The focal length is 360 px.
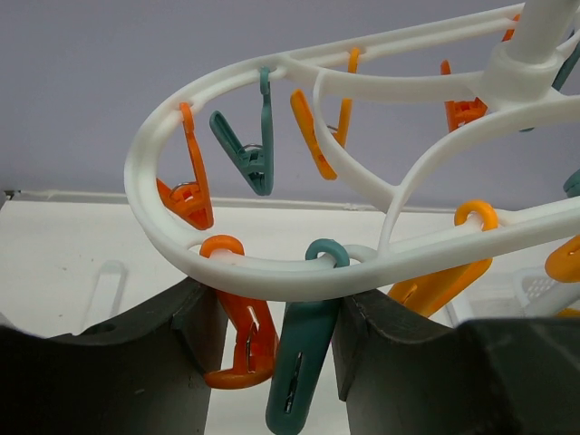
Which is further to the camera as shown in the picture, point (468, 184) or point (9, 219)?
point (468, 184)

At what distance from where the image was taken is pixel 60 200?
23.81 inches

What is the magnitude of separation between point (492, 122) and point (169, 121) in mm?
127

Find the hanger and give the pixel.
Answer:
(272, 276)

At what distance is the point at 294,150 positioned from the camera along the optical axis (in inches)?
23.70

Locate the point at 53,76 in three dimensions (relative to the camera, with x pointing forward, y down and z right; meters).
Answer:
(0.471, -0.196, -0.322)

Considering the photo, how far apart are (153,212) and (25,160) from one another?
0.586 metres

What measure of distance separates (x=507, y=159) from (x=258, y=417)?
59.8 cm

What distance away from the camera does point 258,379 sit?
0.119 metres

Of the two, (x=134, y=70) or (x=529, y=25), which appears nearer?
(x=529, y=25)

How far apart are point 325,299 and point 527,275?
53.1 cm

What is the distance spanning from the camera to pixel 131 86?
493 mm

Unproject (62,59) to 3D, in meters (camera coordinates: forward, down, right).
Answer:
(0.454, -0.211, -0.298)

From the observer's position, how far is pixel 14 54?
0.444 metres

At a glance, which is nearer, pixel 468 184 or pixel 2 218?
pixel 2 218

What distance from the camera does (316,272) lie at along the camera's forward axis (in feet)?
0.348

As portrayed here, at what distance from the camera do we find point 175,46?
45.5cm

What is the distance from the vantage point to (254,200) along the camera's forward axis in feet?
2.189
